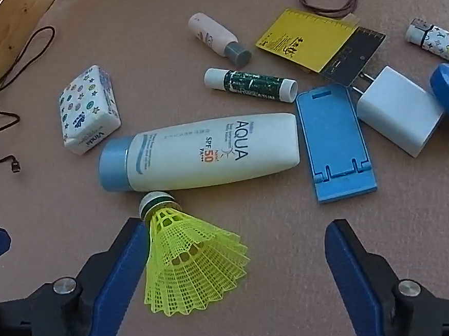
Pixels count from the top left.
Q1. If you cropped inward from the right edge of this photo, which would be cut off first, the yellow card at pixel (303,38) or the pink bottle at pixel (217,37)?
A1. The yellow card

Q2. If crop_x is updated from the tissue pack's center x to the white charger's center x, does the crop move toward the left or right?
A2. Right

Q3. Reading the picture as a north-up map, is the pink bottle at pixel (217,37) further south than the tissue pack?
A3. No

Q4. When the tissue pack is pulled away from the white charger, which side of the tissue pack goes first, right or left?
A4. Left

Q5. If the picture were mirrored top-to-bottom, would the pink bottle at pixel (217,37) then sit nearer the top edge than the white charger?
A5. No

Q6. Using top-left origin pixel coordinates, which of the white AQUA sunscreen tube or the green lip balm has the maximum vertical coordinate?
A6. The white AQUA sunscreen tube

